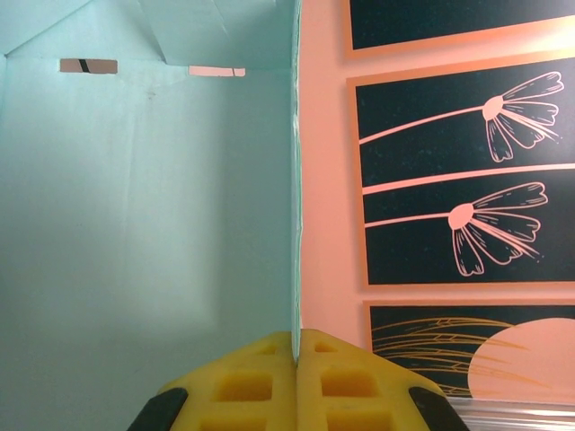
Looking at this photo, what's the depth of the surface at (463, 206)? About 49.7 cm
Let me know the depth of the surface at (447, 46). About 41.7 cm
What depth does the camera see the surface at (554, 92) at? About 41.9 cm
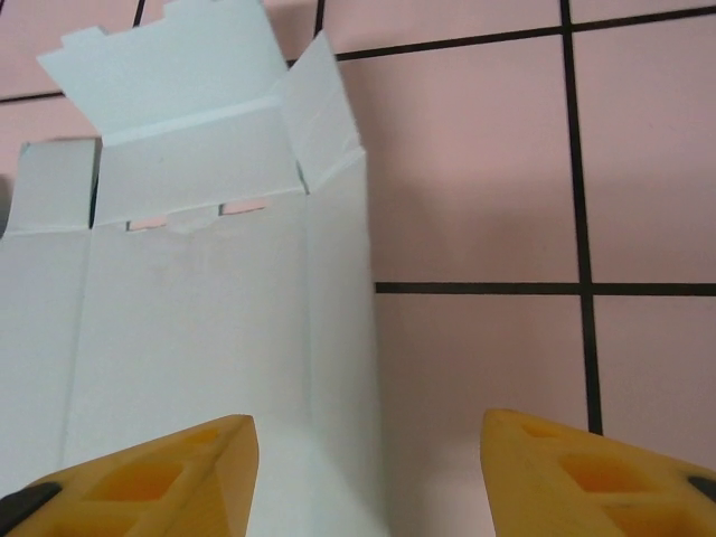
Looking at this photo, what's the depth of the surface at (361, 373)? About 14.9 cm
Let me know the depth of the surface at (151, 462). About 7.1 cm
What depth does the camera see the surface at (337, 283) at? About 16.0 cm
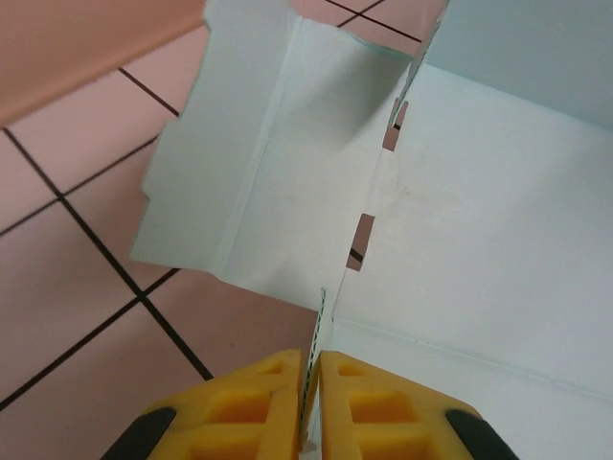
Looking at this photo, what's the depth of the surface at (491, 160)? About 13.6 cm
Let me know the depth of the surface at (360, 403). About 7.0 cm
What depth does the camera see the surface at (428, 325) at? About 13.1 cm
